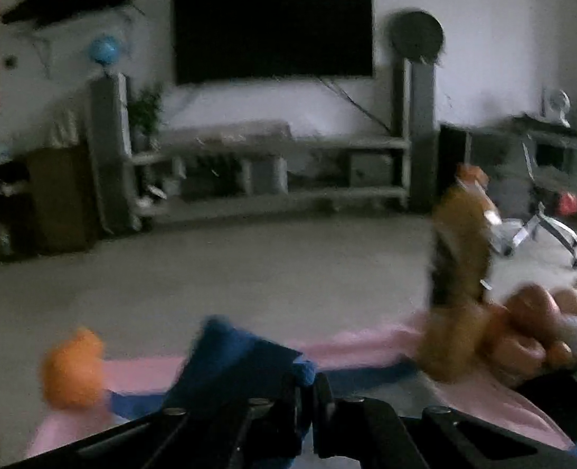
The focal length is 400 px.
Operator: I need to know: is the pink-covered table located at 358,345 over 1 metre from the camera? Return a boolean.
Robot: false
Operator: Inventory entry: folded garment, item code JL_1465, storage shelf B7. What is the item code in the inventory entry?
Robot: The item code is JL_1465.
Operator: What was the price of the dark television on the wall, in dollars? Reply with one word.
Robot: Unknown
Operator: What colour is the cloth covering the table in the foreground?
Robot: Pale pink
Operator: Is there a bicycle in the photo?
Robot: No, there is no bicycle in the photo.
